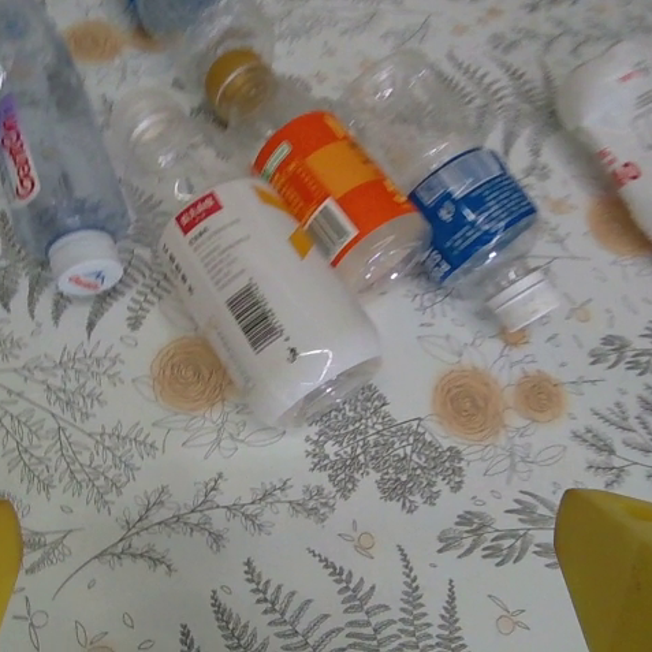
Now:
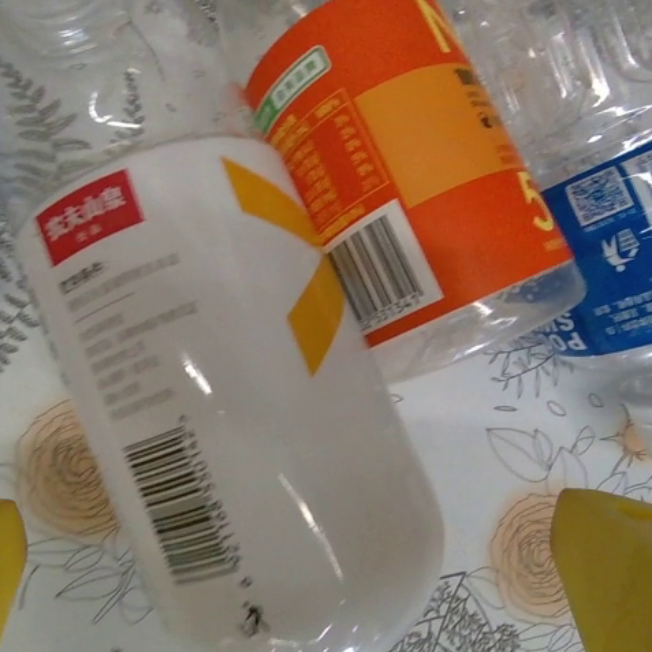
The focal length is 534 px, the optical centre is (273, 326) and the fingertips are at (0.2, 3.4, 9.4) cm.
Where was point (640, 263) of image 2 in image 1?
[457, 214]
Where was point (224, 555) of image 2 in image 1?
[276, 330]
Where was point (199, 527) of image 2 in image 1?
[263, 322]
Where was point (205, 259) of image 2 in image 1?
[250, 218]
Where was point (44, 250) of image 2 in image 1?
[180, 230]
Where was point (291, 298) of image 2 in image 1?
[289, 233]
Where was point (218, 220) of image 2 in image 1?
[253, 205]
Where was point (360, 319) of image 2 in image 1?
[325, 256]
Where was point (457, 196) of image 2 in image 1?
[355, 190]
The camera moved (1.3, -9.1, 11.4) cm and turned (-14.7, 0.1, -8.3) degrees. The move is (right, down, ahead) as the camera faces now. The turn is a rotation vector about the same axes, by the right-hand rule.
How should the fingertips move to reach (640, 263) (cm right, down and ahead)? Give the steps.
Same point in image 1: (457, 214)
Lens distortion: small
Without the rotation = (457, 214) rotated by (14.7, -0.1, 8.3) degrees = (498, 91)
Disparity in y = 91 − 263 = -172 px
Pixels from centre = 91 − 326 = -235 px
Depth = (focal length × move down − pixels from centre × move ahead) / disparity = (534 × (-9.1) − (-235) × 11.4) / (-172) = (-4859.4 − (-2679)) / (-172) = -2180.4 / (-172) = 12.7 cm
Right of the camera = (x − centre x) × depth / focal length = (640 − 273) × 12.7 / 534 = 8.7 cm
Down from the camera = (y − centre y) × depth / focal length = (263 − 326) × 12.7 / 534 = -1.5 cm
From the fingertips = (right, down, depth) − fingertips = (8.7, -1.5, 12.7) − (0.2, 3.4, 9.4) = (8.5, -4.9, 3.3) cm
Between the fingers? no
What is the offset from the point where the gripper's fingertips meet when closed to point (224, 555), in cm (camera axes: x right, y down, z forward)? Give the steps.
Same point in image 1: (276, 330)
Lens distortion: small
Without the rotation = (276, 330) rotated by (14.7, -0.1, 8.3) degrees = (285, 191)
Disparity in y = 191 − 555 = -364 px
Pixels from centre = 191 − 326 = -135 px
Depth = (focal length × move down − pixels from centre × move ahead) / disparity = (534 × (-9.1) − (-135) × 11.4) / (-364) = (-4859.4 − (-1539)) / (-364) = -3320.4 / (-364) = 9.1 cm
Right of the camera = (x − centre x) × depth / focal length = (224 − 273) × 9.1 / 534 = -0.8 cm
Down from the camera = (y − centre y) × depth / focal length = (555 − 326) × 9.1 / 534 = 3.9 cm
From the fingertips = (right, down, depth) − fingertips = (-0.8, 3.9, 9.1) − (0.2, 3.4, 9.4) = (-1.0, 0.5, -0.3) cm
Between the fingers? yes
